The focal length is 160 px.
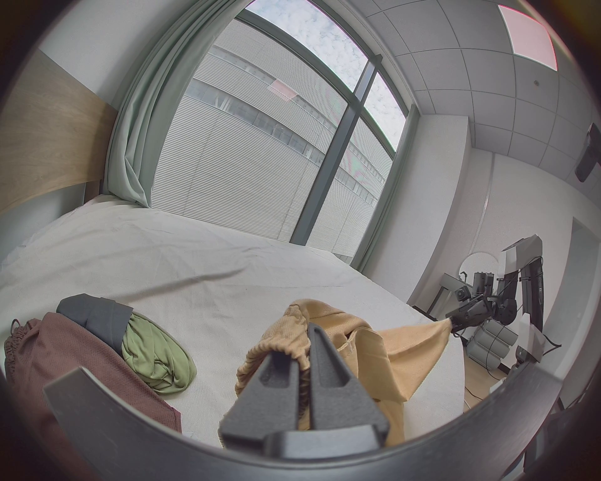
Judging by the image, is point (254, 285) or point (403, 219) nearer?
point (254, 285)

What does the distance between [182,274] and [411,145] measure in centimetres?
286.5

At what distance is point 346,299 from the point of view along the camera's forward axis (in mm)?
732

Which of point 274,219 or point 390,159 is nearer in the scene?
point 274,219

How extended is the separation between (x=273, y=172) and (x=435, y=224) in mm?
1877

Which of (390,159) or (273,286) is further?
(390,159)

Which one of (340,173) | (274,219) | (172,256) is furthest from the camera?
(340,173)

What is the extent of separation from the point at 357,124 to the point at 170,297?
2.02 meters

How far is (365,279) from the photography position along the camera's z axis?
4.129 ft

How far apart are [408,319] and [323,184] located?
126.6 cm

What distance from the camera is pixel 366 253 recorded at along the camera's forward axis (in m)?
2.05

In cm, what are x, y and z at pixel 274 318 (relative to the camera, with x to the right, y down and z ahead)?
(-7.2, 21.6, 42.4)

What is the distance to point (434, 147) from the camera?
1.63 m

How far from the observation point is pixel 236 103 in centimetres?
85.2

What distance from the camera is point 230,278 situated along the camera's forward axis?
51.4 centimetres

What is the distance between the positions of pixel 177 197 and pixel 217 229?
1.152ft

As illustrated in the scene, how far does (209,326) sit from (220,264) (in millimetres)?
305

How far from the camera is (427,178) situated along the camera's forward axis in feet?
5.50

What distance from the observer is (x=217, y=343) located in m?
0.27

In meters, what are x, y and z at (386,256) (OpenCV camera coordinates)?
(1.121, 0.205, 1.940)

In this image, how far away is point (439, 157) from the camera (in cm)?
157.3

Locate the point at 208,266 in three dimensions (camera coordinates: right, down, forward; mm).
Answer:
(-320, 90, 518)

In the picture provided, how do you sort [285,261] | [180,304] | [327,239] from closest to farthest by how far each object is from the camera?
[180,304]
[285,261]
[327,239]
